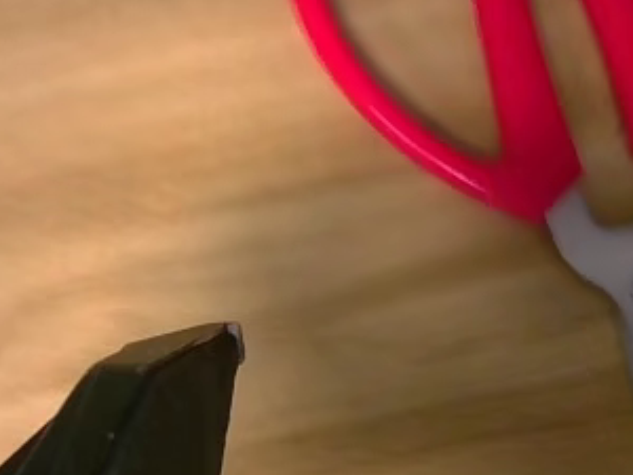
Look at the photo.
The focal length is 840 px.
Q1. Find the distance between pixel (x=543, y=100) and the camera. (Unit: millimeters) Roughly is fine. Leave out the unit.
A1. 133

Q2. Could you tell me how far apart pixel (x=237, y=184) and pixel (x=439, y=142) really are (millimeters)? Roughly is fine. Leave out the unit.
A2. 34

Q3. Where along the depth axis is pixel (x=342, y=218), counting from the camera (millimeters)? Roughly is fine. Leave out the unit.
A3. 137

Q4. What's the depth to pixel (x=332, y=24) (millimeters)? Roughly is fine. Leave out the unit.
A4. 140

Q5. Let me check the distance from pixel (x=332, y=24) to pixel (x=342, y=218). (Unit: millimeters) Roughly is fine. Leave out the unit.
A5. 32

